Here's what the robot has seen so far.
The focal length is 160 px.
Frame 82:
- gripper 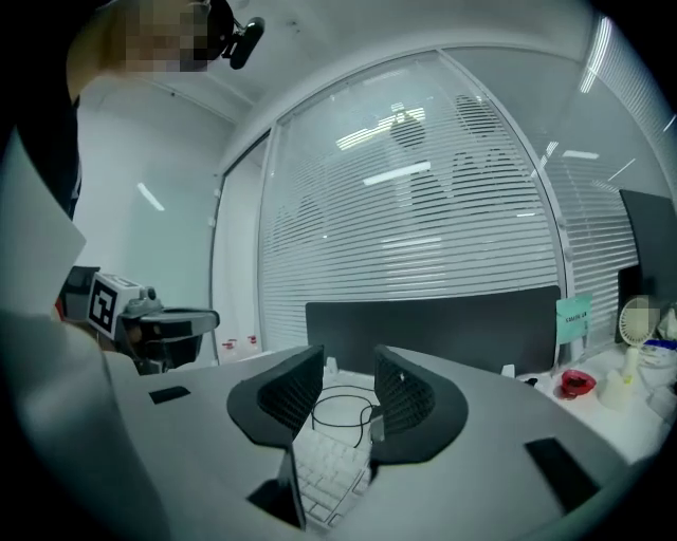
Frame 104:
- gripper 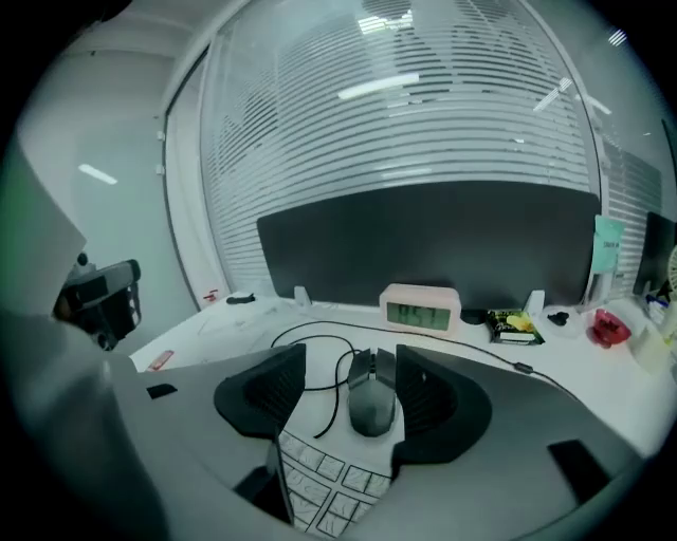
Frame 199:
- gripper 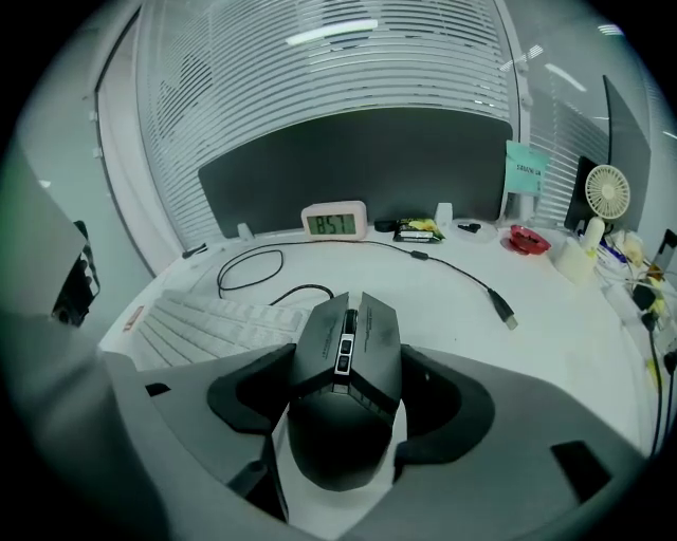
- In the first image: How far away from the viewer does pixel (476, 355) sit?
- 11.8in or so.
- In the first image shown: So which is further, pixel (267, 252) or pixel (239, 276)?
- Pixel (239, 276) is deeper.
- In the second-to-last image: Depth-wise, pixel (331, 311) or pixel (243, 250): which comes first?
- Should be pixel (331, 311).
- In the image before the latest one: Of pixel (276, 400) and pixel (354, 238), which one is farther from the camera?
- Pixel (354, 238) is deeper.
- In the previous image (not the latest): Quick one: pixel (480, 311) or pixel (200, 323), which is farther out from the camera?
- That would be pixel (200, 323).
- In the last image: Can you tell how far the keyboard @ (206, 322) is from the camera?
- Somewhere near 5.8in.
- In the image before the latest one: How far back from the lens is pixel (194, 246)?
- Depth: 42.1in.
